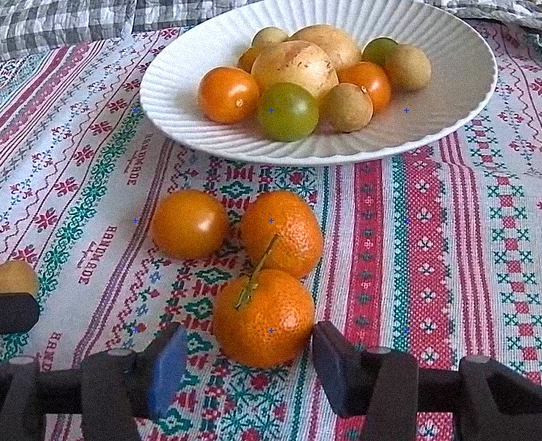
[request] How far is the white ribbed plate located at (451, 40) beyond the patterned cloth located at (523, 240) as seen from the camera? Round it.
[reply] Around 0.07 metres, I think.
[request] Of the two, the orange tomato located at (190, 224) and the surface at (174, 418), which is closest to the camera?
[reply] The surface at (174, 418) is closer.
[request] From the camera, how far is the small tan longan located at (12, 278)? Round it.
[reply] Estimated at 0.18 metres.
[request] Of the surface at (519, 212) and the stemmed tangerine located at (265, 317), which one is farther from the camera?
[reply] The farther one is the surface at (519, 212).
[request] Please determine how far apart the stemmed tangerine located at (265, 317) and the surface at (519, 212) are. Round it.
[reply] It comes to 0.13 metres.
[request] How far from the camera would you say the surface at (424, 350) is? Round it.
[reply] The surface at (424, 350) sits about 0.16 metres away.
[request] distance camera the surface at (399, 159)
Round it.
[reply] About 0.22 metres.
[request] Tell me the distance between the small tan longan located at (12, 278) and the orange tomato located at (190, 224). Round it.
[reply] 0.09 metres
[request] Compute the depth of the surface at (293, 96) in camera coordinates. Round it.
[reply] 0.21 metres.
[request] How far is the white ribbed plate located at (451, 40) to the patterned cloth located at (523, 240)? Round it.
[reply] Best guess: 0.14 metres.
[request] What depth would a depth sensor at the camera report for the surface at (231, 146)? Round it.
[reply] Approximately 0.20 metres.
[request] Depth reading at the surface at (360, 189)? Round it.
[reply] Estimated at 0.22 metres.
